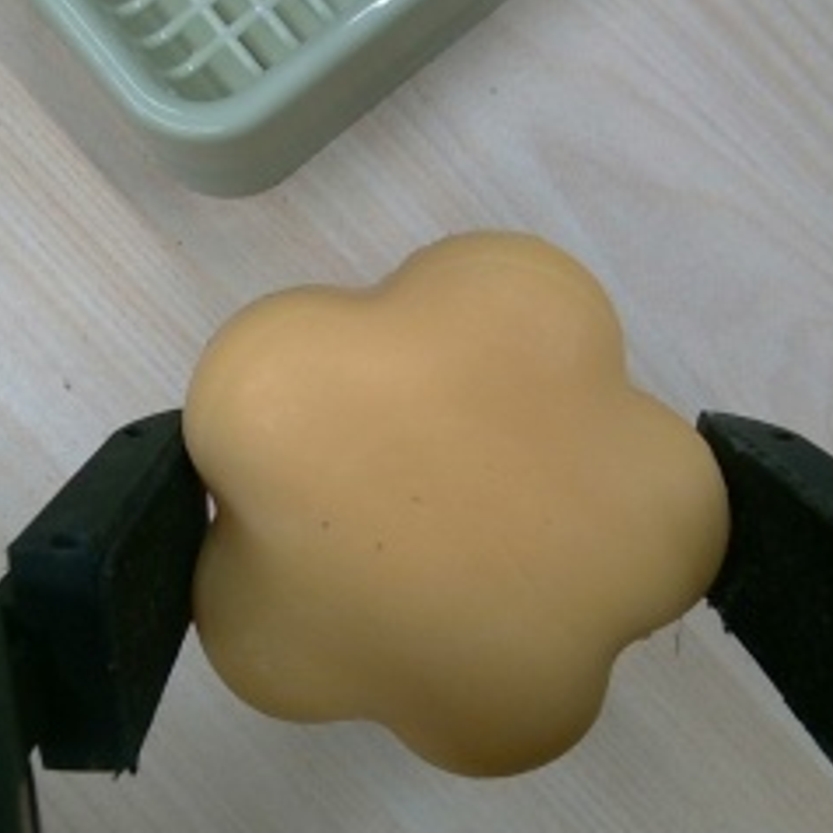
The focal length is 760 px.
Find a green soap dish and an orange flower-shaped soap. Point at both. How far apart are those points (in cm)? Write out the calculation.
Green soap dish: at (243, 71), depth ≈ 16.2 cm
Orange flower-shaped soap: at (470, 498), depth ≈ 7.7 cm
Gap in the image plane ≈ 9.0 cm
Depth gap = 16.2 − 7.7 = 8.5 cm
Distance = √(gap in the image plane² + depth gap²) = √(9.0² + 8.5²) = 12.4 cm
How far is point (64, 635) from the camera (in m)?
0.067
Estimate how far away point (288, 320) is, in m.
0.078
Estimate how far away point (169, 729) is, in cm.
17.6
